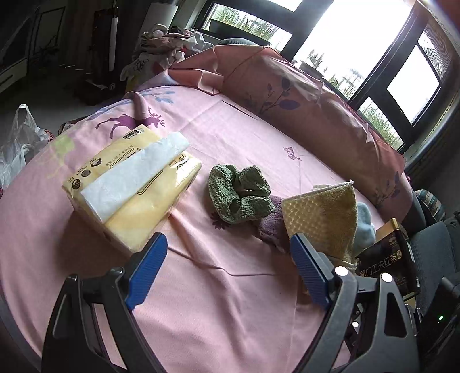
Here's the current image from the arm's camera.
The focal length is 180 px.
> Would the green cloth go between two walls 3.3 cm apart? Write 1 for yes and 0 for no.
0
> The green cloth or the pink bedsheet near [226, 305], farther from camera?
green cloth
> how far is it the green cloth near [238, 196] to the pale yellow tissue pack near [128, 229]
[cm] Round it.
14
